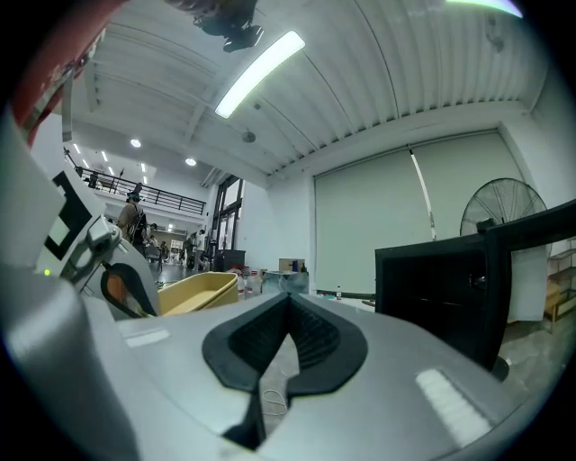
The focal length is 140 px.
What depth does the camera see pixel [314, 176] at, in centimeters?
259
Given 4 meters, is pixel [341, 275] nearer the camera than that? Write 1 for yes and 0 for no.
1
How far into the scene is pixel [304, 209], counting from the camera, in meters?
2.40
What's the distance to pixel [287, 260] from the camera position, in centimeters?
232
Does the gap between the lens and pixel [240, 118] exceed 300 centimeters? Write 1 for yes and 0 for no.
0
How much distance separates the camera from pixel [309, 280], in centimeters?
206
